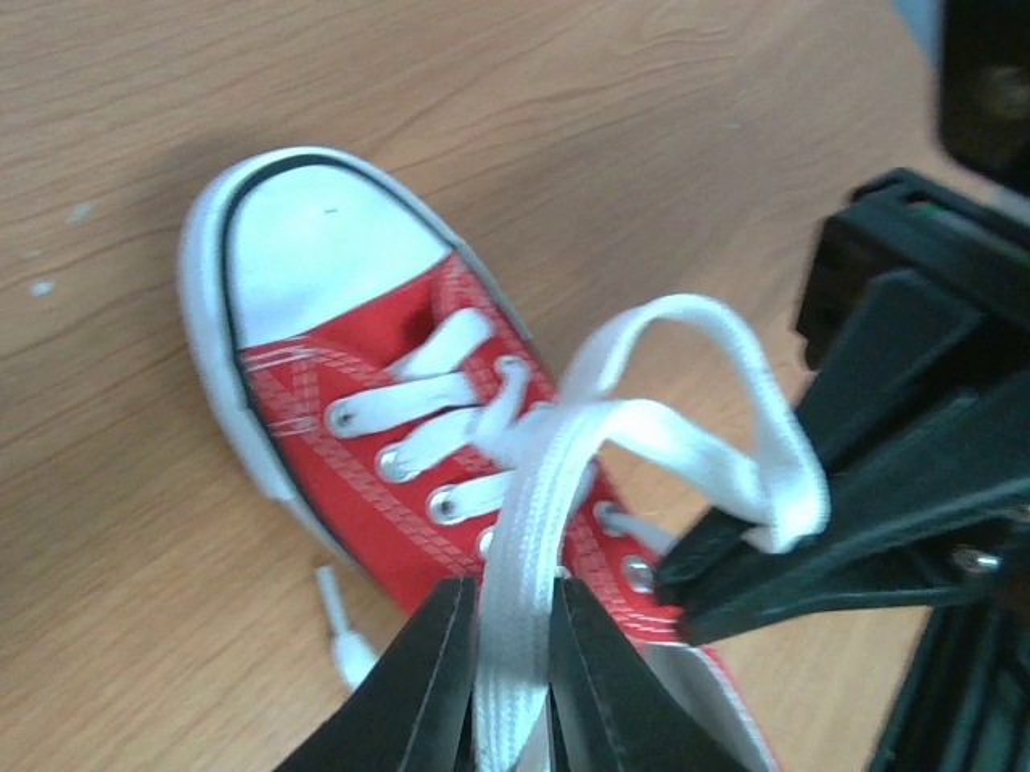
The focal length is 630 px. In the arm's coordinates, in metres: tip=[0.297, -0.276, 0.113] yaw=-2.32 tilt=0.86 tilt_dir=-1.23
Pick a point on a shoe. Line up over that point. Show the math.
Shoe: pixel (370, 418)
Where the gripper would land: (513, 615)
Gap right in the picture ≈ -0.010 m
Gap up in the picture ≈ 0.043 m
Picture right, in the arm's axes = (cos(yaw), sin(yaw)) = (cos(-2.32), sin(-2.32)) = (-0.681, -0.732)
Picture up, in the arm's axes = (-sin(yaw), cos(yaw)) = (0.732, -0.681)
Move = gap right * picture right + gap up * picture up = -0.010 * (-0.681, -0.732) + 0.043 * (0.732, -0.681) = (0.038, -0.022) m
Goal = tip + move = (0.297, -0.276) + (0.038, -0.022) = (0.335, -0.298) m
Distance to move = sqrt(0.038^2 + (-0.022)^2) = 0.044 m
Lined up before moving (within 0.02 m)? 0.044 >= 0.02, so no
